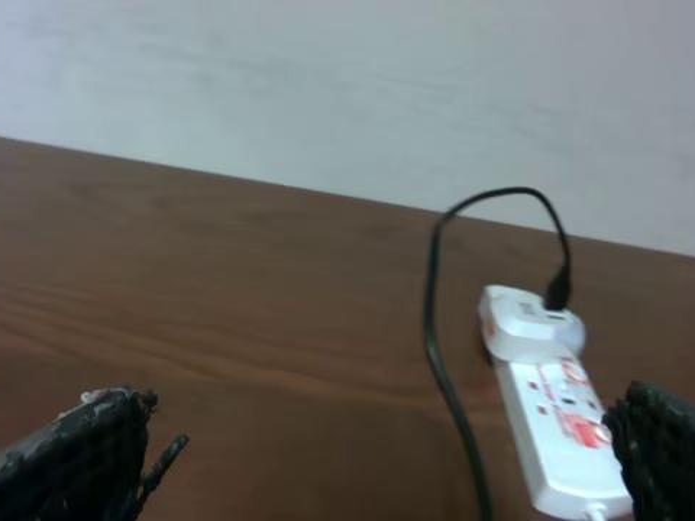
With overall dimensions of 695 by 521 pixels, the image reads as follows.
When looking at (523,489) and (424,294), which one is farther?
(424,294)

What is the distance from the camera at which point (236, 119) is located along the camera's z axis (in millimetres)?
591

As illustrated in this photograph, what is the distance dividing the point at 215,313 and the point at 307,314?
0.076 m

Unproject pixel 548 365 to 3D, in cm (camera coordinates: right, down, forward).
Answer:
(15.0, 7.8, 34.2)

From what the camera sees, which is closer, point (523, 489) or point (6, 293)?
point (523, 489)

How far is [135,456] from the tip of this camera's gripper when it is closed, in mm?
45

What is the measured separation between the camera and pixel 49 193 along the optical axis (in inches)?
21.33

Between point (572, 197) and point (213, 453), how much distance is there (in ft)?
1.748

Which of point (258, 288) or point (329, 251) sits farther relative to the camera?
point (329, 251)

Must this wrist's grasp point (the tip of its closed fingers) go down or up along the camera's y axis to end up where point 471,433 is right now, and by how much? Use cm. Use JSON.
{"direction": "down", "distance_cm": 8.1}

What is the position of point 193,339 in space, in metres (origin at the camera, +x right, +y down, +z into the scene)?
(-0.116, 0.060, 0.362)

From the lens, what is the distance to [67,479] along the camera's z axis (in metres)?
0.073

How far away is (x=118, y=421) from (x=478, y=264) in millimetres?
462

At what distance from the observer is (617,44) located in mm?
508

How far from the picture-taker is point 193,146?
61.4cm

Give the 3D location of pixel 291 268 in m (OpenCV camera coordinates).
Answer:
(-0.053, 0.008, 0.461)

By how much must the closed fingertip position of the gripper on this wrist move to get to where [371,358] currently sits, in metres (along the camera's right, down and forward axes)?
(0.014, 0.041, 0.269)

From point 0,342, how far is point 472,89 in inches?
20.25

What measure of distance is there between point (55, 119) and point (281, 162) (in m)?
0.290

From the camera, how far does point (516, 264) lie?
517 millimetres

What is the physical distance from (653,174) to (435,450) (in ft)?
1.627

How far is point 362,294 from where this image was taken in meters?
0.437

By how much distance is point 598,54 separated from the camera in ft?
1.691

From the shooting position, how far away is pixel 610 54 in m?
0.514

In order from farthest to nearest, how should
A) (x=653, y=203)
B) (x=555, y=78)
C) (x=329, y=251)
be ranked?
1. (x=653, y=203)
2. (x=555, y=78)
3. (x=329, y=251)

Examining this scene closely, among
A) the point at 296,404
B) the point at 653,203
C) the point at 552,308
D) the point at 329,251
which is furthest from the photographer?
the point at 653,203

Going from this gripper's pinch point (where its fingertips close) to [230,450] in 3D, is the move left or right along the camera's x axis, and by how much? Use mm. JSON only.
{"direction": "left", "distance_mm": 74}
